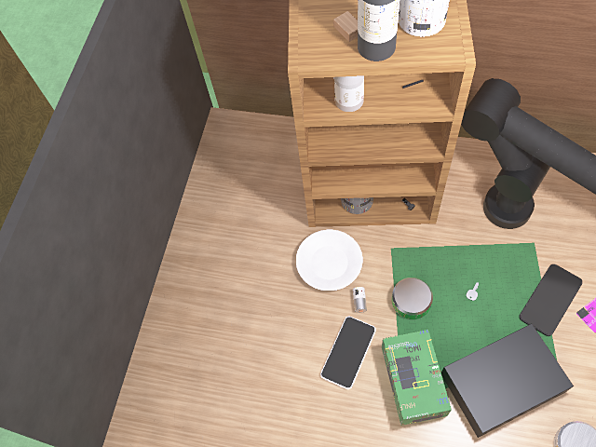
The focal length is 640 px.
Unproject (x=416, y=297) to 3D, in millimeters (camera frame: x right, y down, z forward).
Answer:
(249, 155, 1349)

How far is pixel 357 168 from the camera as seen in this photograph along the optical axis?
1.375 meters

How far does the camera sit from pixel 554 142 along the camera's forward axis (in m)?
1.206

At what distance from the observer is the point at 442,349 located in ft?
4.363

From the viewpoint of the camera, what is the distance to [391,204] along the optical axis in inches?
58.13

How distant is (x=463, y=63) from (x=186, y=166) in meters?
0.771

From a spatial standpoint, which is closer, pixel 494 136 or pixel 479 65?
pixel 494 136

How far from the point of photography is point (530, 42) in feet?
4.445

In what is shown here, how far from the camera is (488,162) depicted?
5.004ft

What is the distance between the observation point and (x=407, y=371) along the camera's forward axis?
4.104ft

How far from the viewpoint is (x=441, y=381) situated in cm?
123.7

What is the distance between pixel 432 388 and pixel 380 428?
135 mm

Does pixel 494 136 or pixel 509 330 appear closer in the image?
pixel 494 136

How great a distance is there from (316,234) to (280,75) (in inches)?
17.24

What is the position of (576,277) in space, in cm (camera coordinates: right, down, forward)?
(59.5, 11.4, 137.0)

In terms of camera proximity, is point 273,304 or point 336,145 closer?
point 336,145

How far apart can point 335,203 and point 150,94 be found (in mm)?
484

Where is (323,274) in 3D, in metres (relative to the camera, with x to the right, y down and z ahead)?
(0.057, 0.112, 1.423)

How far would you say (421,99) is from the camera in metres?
1.124

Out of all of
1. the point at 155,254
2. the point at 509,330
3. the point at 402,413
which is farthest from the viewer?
the point at 155,254

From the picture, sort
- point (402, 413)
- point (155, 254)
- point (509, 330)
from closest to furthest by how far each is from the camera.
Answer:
point (402, 413), point (509, 330), point (155, 254)

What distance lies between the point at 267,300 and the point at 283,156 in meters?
0.373

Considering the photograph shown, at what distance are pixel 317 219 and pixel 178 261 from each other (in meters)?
0.332
